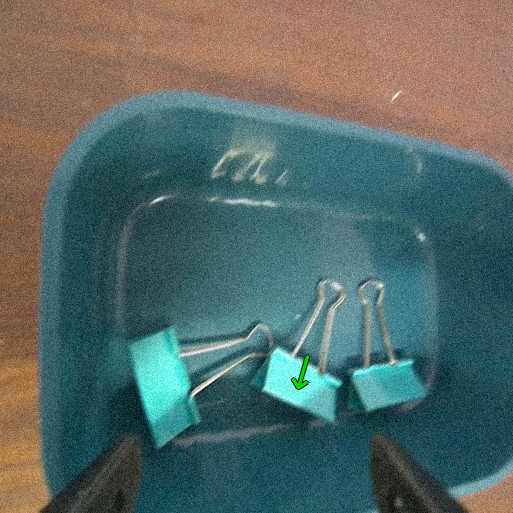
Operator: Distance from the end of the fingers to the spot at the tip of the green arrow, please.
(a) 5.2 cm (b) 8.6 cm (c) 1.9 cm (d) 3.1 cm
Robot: b
